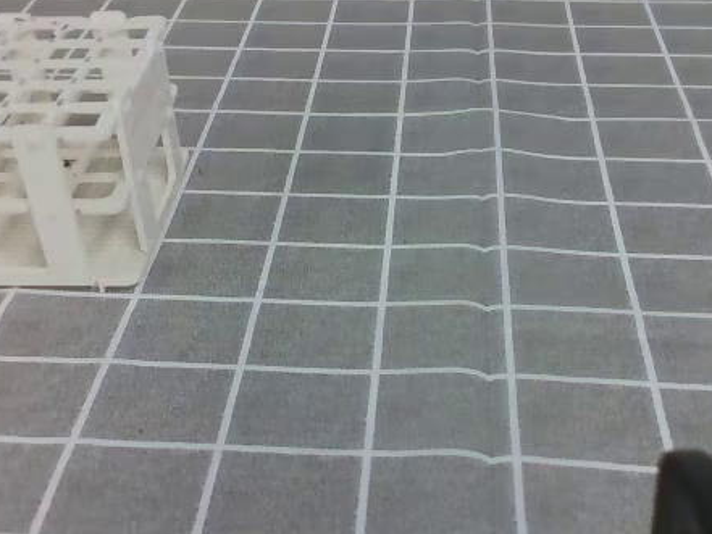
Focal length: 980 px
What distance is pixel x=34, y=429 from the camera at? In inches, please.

12.6 in

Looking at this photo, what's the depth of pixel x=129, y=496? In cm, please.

29.7 cm

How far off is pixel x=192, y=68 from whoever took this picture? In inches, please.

21.6 in

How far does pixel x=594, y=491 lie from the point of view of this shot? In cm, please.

29.4 cm

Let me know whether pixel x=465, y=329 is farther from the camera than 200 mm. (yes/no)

yes

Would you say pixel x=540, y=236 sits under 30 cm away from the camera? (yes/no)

no

